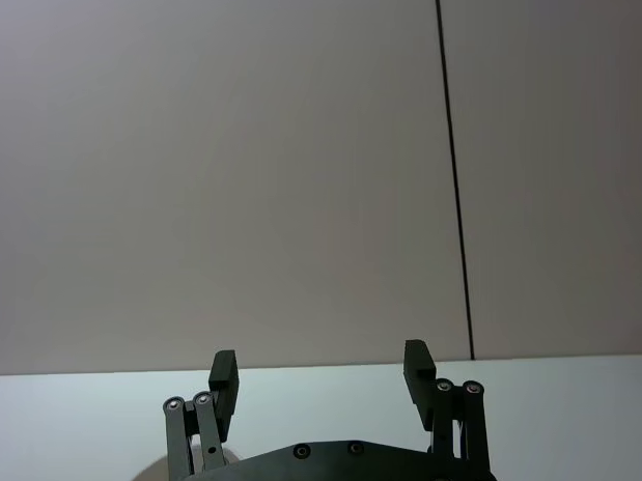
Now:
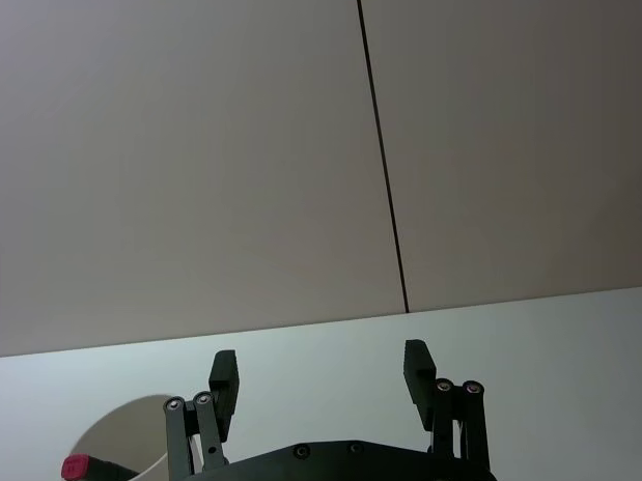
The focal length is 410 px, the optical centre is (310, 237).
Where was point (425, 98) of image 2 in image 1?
[507, 127]
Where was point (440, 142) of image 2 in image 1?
[521, 174]
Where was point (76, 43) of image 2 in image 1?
[145, 62]
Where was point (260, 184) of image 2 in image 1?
[320, 210]
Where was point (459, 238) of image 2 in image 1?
[537, 281]
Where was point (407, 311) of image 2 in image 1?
[472, 358]
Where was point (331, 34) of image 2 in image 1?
[407, 57]
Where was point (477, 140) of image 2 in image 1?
[564, 173]
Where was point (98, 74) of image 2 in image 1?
[163, 93]
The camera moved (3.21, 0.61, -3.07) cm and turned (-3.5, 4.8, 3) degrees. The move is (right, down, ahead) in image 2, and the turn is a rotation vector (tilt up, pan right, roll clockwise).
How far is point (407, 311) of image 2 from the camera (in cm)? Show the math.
In image 1: (472, 358)
Lens distortion: small
With the camera's turn undone = (472, 358) rotated by (3.5, -4.8, -3) degrees = (437, 321)
Parallax in x = 437 - 407 = 30 px
Pixels from centre = 437 - 310 = 127 px
Depth = (focal length * move right - pixels from centre * move ahead) / parallax = (410 * 3.21 - 127 * (-3.07)) / 30 = (1316.1 - (-389.89)) / 30 = 1705.99 / 30 = 56.9 cm
